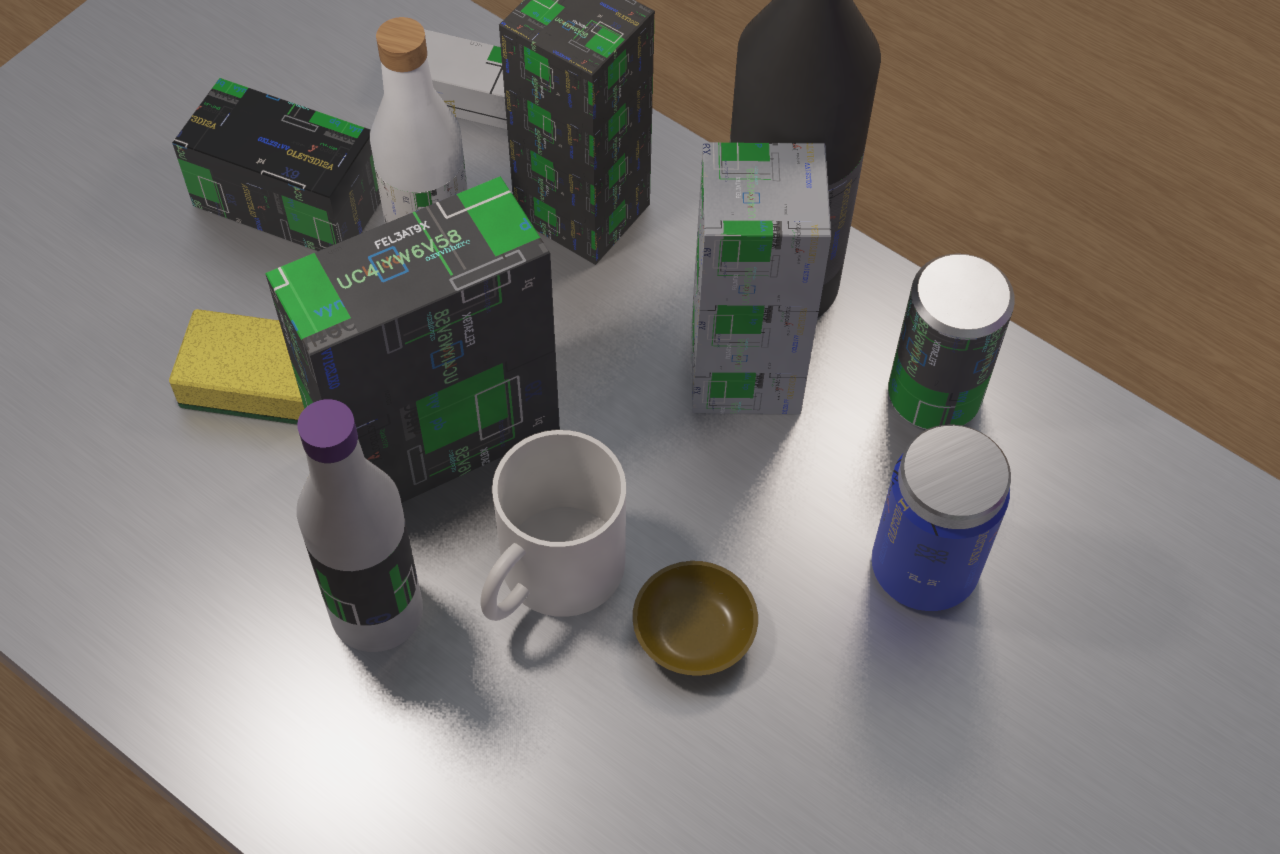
Question: Camera-to-box at (429,335) range?
Answer: 104.0 centimeters.

Question: I'm wondering how far the sponge at (236,368) is from the jar at (941,517).
Answer: 48.5 centimeters.

Question: What is the depth value of the sponge at (236,368)?
Answer: 119.1 centimeters.

Question: What is the direct line distance between the box at (429,335) and the bottle at (355,534)?
Answer: 12.8 centimeters.

Question: Which is farther out, the bottle at (355,534) or pixel (770,349)?
Answer: Pixel (770,349).

